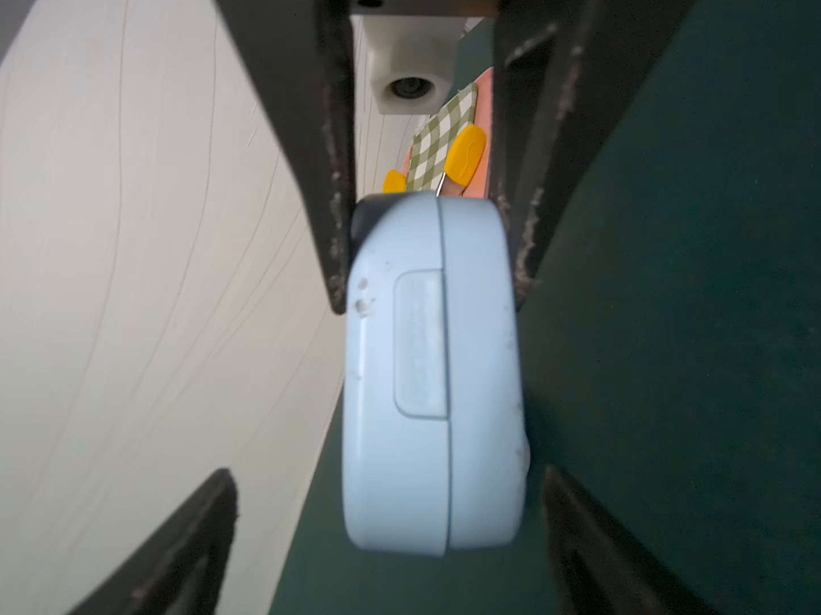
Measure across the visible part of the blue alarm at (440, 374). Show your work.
Real span ≈ 3.8 cm
Edges: (345, 374), (519, 374)
Span in the image = 519 - 345 = 174 px
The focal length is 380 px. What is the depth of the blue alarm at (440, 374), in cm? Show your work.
Depth = focal length · real span / span in the image = 380 · 3.8 / 174 = 8.3 cm
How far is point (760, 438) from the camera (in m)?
0.174
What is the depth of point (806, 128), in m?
0.200
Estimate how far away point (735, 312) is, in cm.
19.7
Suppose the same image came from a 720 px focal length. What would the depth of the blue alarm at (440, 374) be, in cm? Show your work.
Depth = focal length · real span / span in the image = 720 · 3.8 / 174 = 15.7 cm
